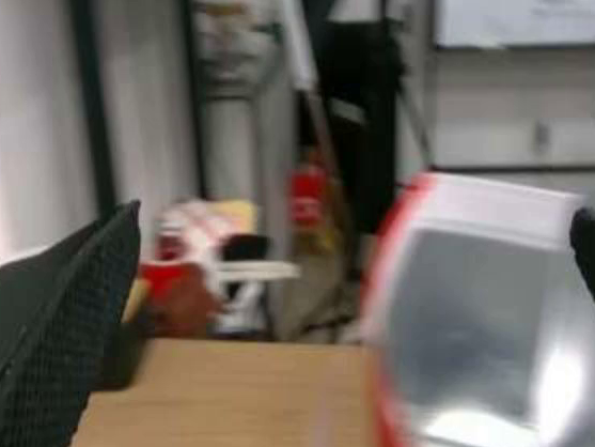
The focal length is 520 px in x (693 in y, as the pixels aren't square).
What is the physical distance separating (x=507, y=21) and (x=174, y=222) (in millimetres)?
1747

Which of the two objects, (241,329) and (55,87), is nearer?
(55,87)

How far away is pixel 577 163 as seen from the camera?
8.762 feet

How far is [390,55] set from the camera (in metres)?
1.872

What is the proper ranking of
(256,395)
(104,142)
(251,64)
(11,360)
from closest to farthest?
(11,360) < (256,395) < (104,142) < (251,64)

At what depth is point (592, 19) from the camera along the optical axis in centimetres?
225.8

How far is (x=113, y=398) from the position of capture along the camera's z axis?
0.701 meters

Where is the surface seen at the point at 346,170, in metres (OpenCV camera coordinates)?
(0.250, -0.200, 2.612)

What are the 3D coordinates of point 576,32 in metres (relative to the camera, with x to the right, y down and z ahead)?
(1.263, -0.647, 2.281)

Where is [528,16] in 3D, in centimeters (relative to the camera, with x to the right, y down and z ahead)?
(104.0, -69.8, 227.6)

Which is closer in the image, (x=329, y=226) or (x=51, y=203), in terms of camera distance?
(x=51, y=203)

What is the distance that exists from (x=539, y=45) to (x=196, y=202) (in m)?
1.774

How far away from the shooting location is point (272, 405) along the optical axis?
667mm

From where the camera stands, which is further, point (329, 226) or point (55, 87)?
point (329, 226)

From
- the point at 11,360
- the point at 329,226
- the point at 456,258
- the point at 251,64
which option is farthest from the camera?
the point at 329,226

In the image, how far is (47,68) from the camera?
852 mm

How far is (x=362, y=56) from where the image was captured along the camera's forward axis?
245.6 cm

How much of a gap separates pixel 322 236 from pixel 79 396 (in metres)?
2.534

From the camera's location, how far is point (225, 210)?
1.351m

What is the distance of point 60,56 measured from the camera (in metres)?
0.883

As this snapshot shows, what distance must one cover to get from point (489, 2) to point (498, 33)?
11.4 centimetres

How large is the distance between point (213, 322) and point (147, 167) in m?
0.297
